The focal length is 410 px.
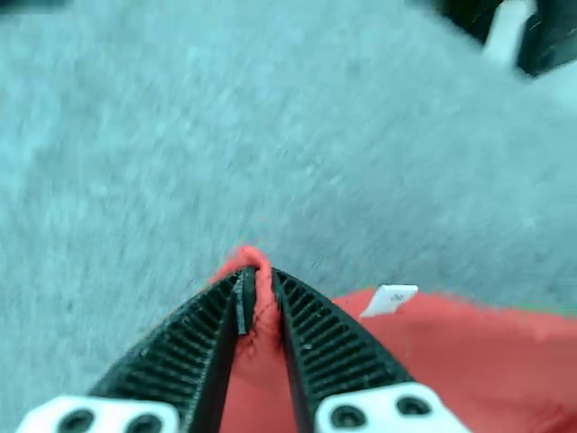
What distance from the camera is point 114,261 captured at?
0.245 metres

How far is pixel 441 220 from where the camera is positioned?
1.004 ft

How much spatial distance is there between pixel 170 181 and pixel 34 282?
0.311 feet

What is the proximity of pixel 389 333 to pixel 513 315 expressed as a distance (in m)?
0.056

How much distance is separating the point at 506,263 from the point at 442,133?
112 mm

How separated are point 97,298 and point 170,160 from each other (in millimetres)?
93

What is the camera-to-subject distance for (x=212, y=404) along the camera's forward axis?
92 mm

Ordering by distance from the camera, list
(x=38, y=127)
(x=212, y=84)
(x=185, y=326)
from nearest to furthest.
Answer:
1. (x=185, y=326)
2. (x=38, y=127)
3. (x=212, y=84)

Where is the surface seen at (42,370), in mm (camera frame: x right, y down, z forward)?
(-132, 89, 230)

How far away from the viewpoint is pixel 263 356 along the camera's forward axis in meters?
0.131

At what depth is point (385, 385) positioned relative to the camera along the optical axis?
80 mm

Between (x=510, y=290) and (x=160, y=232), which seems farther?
(x=510, y=290)

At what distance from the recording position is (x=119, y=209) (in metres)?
0.248

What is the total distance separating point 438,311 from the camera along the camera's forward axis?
19.0 centimetres

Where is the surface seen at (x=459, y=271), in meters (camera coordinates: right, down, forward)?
(0.135, 0.045, 0.306)

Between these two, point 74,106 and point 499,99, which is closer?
point 74,106

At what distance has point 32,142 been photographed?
0.779 ft

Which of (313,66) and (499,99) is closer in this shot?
(313,66)

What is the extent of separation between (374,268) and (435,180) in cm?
8.2

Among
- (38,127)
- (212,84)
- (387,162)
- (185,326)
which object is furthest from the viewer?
(387,162)

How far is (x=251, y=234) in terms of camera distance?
0.268m

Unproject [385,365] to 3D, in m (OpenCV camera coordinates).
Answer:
(0.023, 0.032, 0.086)

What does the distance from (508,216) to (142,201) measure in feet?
0.894
